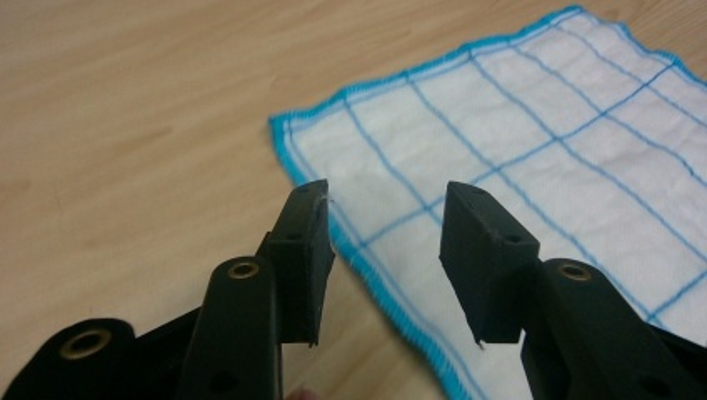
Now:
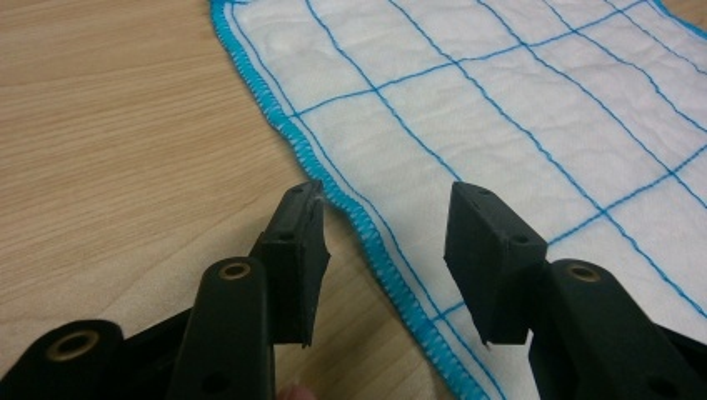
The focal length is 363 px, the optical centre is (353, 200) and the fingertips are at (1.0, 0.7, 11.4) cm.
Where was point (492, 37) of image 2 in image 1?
[527, 135]
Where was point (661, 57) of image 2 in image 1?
[691, 133]
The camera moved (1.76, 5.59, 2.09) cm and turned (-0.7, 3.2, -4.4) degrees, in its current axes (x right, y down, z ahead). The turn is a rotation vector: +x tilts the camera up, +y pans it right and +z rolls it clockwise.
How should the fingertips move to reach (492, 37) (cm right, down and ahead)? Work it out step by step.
Same point in image 1: (527, 135)
Lens distortion: small
Corrected for the turn = (527, 135) rotated by (0.7, -3.2, 4.4) degrees = (508, 145)
Disparity in y = 145 - 37 = 108 px
Pixels from centre = 145 - 200 = -55 px
Depth = (focal length * move down - pixels from centre * move ahead) / disparity = (363 * 5.59 - (-55) * 2.09) / 108 = (2029.17 - (-114.95)) / 108 = 2144.12 / 108 = 19.9 cm
Right of the camera = (x - centre x) * depth / focal length = (492 - 353) * 19.9 / 363 = 7.6 cm
Down from the camera = (y - centre y) * depth / focal length = (37 - 200) * 19.9 / 363 = -8.9 cm
From the fingertips = (right, down, depth) - fingertips = (7.6, -8.9, 19.9) - (1.0, 0.7, 11.4) = (6.6, -9.6, 8.5) cm
Between the fingers? no
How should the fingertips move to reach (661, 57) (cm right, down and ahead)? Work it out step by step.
Same point in image 1: (691, 133)
Lens distortion: small
Corrected for the turn = (691, 133) rotated by (0.7, -3.2, 4.4) degrees = (660, 156)
Disparity in y = 156 - 57 = 99 px
Pixels from centre = 156 - 200 = -44 px
Depth = (focal length * move down - pixels from centre * move ahead) / disparity = (363 * 5.59 - (-44) * 2.09) / 99 = (2029.17 - (-91.96)) / 99 = 2121.13 / 99 = 21.4 cm
Right of the camera ~ 18.3 cm
Down from the camera ~ -8.5 cm
From the fingertips = (right, down, depth) - fingertips = (18.3, -8.5, 21.4) - (1.0, 0.7, 11.4) = (17.3, -9.2, 10.0) cm
Between the fingers? no
